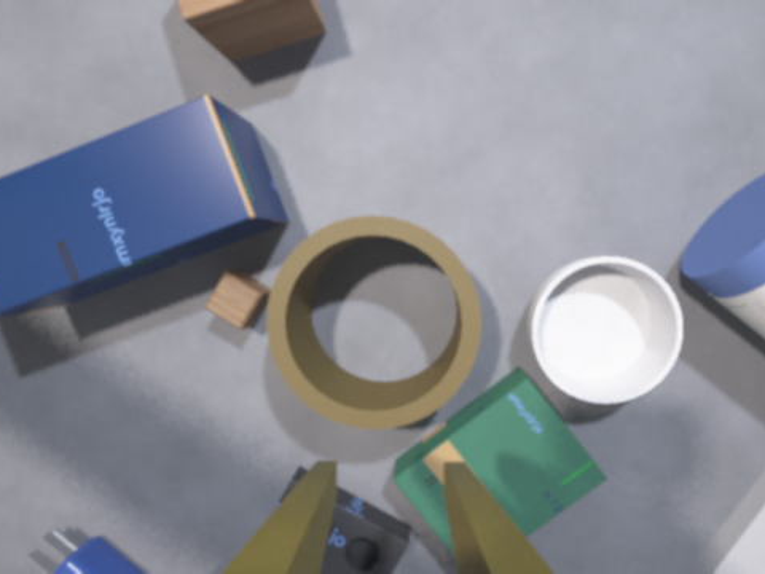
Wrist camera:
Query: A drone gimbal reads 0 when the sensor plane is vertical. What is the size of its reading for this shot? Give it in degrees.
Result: 83 degrees
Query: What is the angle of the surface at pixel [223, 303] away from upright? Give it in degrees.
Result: 90 degrees
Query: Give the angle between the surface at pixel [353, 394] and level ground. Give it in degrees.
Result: 90 degrees
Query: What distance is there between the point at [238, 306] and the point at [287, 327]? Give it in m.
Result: 0.039 m
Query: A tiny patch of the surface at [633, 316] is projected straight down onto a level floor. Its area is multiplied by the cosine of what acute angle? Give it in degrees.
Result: 0 degrees
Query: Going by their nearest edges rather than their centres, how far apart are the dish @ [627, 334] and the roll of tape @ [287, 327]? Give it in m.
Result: 0.026 m
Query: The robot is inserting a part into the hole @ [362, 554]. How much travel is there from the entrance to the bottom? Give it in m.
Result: 0.010 m
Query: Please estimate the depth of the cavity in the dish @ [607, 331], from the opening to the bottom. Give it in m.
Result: 0.024 m
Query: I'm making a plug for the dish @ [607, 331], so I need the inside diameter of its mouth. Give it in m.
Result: 0.064 m
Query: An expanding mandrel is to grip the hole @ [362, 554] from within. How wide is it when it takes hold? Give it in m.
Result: 0.018 m
